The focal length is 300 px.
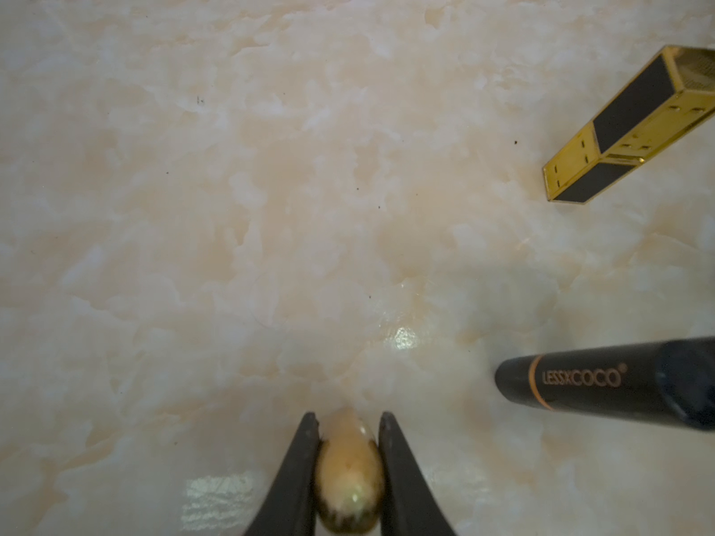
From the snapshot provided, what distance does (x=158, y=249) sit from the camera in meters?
0.155

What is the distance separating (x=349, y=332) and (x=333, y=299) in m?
0.018

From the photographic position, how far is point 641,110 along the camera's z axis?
0.126m

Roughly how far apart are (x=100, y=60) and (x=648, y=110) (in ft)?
0.980

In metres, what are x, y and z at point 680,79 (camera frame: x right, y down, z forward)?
(0.120, -0.066, 0.113)

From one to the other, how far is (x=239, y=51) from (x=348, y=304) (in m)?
0.178

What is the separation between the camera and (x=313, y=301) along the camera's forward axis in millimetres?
153

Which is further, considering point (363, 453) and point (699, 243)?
point (699, 243)

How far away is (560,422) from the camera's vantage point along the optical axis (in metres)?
0.145

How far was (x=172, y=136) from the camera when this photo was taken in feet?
0.575

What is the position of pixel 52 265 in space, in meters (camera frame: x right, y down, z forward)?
(-0.155, -0.001, 0.148)

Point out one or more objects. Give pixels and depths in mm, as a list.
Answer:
- gold bullet-shaped lipstick (350,469): 71 mm

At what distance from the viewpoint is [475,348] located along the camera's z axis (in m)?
0.153

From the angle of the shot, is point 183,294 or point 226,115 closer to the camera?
point 183,294

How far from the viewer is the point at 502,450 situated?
14.0 centimetres

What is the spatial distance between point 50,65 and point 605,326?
1.177 ft

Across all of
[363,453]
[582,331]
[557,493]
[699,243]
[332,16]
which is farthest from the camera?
[332,16]

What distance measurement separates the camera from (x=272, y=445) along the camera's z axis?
134 millimetres
